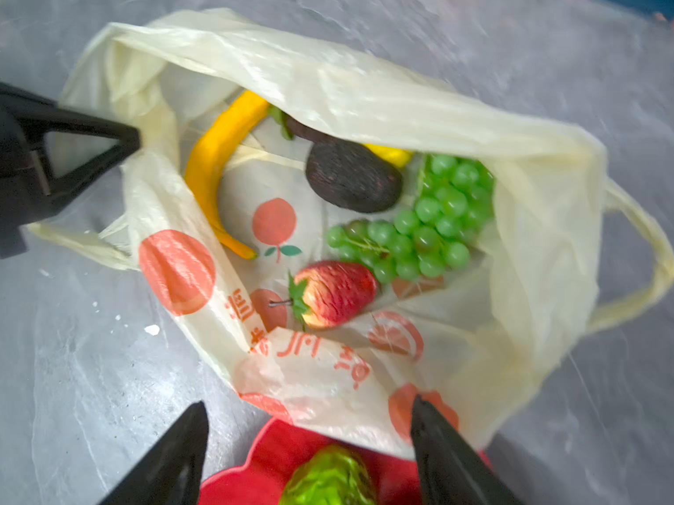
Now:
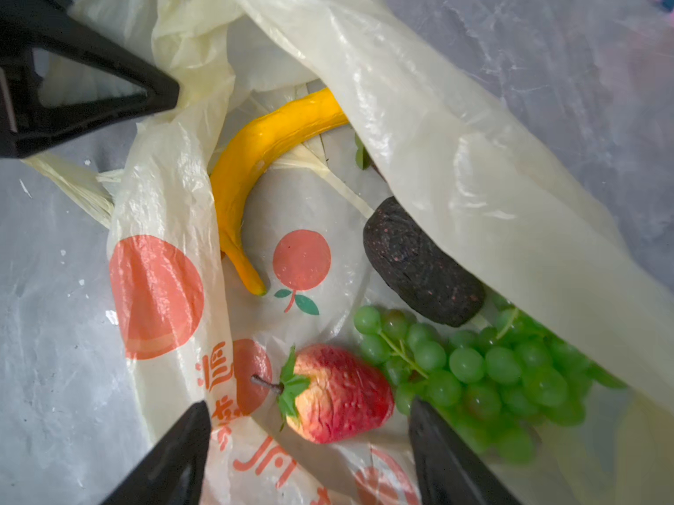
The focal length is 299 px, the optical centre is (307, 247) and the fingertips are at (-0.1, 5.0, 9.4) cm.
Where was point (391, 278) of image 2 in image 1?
[336, 195]
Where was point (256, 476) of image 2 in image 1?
[296, 355]
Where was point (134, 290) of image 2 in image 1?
[163, 271]
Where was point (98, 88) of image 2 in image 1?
[87, 153]
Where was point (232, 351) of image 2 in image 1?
[248, 296]
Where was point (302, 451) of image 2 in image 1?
[323, 333]
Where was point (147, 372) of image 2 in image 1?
[194, 322]
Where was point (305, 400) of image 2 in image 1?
[309, 294]
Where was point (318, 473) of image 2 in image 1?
[339, 340]
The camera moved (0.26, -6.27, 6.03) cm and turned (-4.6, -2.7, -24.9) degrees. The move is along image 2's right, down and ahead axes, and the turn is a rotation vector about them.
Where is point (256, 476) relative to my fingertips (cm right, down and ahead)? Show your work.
In image 1: (296, 355)
Lens distortion: small
With the camera's turn undone = (296, 355) rotated by (4.6, 2.7, 24.9) degrees = (272, 318)
Shift in y = 318 - 476 = -158 px
Pixels from centre = 318 - 247 = 71 px
Depth = (focal length · move down - pixels from centre · move ahead) / shift = (299 · (-6.27) - 71 · 6.03) / (-158) = (-1874.73 - 428.13) / (-158) = -2302.86 / (-158) = 14.6 cm
Right of the camera ≈ -2.5 cm
Down from the camera ≈ 10.6 cm
Offset = (right, down, depth) - fingertips = (-2.5, 10.6, 14.6) - (-0.1, 5.0, 9.4) = (-2.4, 5.6, 5.2) cm
Between the fingers? no
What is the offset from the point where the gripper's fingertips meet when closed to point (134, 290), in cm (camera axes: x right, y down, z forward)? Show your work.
In image 1: (163, 271)
Lens distortion: small
With the camera's turn undone = (163, 271) rotated by (4.6, 2.7, 24.9) degrees = (187, 189)
Shift in y = 189 - 290 = -101 px
Pixels from centre = 189 - 247 = -58 px
Depth = (focal length · move down - pixels from centre · move ahead) / shift = (299 · (-6.27) - (-58) · 6.03) / (-101) = (-1874.73 - (-349.74)) / (-101) = -1524.99 / (-101) = 15.1 cm
Right of the camera ≈ -8.9 cm
Down from the camera ≈ 2.0 cm
Offset = (right, down, depth) - fingertips = (-8.9, 2.0, 15.1) - (-0.1, 5.0, 9.4) = (-8.8, -3.0, 5.7) cm
Between the fingers? no
